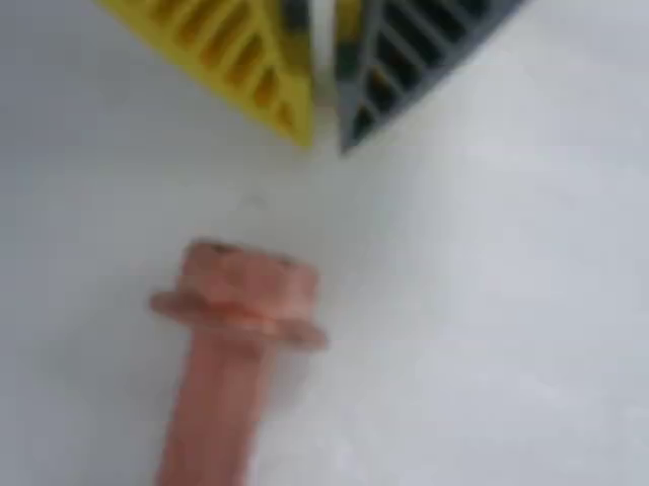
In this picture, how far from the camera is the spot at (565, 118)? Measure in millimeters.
141 mm

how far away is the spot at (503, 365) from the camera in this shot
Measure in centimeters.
14 cm

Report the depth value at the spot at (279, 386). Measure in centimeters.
14 cm

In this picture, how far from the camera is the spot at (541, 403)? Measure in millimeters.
144 mm

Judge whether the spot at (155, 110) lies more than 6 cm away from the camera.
Yes

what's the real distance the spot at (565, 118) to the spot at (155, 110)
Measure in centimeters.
12 cm

